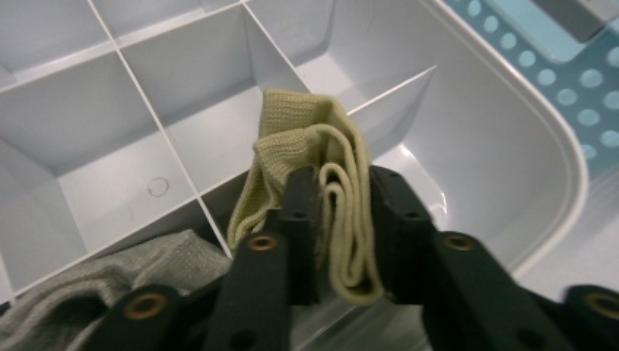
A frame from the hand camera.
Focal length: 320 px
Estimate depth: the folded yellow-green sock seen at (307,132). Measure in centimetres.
9.1
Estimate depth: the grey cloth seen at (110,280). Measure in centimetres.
7.8
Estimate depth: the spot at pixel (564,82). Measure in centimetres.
16.8
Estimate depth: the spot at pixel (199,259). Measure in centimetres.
8.1
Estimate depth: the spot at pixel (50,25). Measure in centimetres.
18.0
